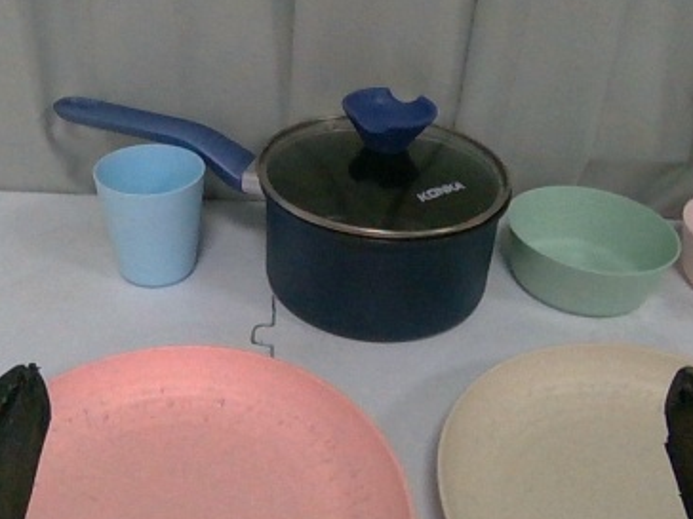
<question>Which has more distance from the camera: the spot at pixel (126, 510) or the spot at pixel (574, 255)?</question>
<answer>the spot at pixel (574, 255)</answer>
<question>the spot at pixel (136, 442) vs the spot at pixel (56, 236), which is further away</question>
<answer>the spot at pixel (56, 236)</answer>
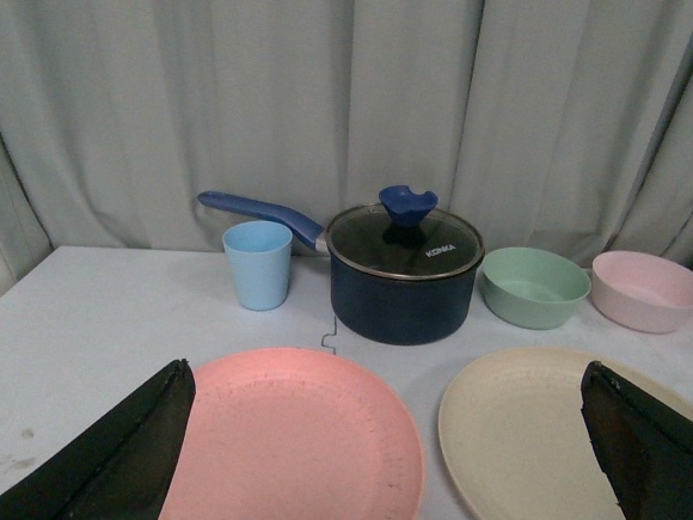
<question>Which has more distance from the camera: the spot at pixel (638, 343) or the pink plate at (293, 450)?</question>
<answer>the spot at pixel (638, 343)</answer>
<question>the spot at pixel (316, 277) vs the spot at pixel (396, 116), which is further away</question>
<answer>the spot at pixel (316, 277)</answer>
